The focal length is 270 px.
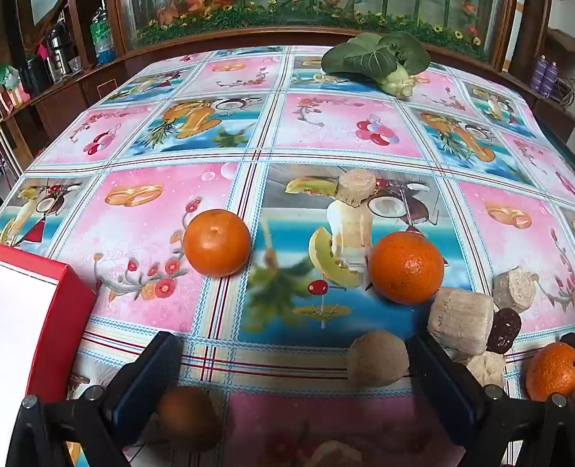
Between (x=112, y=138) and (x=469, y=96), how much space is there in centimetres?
51.6

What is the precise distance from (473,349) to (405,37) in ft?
1.201

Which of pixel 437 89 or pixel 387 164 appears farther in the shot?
pixel 437 89

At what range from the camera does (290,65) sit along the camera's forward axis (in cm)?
36.1

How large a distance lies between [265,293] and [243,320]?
1.7 cm

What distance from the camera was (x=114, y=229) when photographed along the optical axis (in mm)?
157

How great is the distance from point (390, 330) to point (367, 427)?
4.6 cm

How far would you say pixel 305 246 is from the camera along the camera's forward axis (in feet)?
0.477

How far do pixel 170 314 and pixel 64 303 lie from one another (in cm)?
5.7

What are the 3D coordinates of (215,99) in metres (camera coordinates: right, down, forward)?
(-0.085, -0.160, 0.288)

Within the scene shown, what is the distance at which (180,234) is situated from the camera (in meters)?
0.153

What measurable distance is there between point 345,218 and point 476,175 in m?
0.142

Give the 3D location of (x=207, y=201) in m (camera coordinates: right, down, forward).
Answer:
(-0.052, -0.021, 0.170)

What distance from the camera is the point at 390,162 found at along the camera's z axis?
0.641ft

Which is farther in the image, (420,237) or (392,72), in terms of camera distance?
(392,72)

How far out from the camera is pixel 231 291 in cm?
12.8

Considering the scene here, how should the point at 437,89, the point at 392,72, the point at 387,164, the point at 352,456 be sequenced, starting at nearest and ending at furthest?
the point at 352,456
the point at 387,164
the point at 392,72
the point at 437,89

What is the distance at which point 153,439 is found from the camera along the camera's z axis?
0.079 m

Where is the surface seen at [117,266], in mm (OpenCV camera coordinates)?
(-101, 18, 138)

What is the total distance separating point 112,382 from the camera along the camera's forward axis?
0.213 feet

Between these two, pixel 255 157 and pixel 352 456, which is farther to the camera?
pixel 255 157

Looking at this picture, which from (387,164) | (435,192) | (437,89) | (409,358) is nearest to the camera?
(409,358)

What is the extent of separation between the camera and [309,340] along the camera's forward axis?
0.112 m
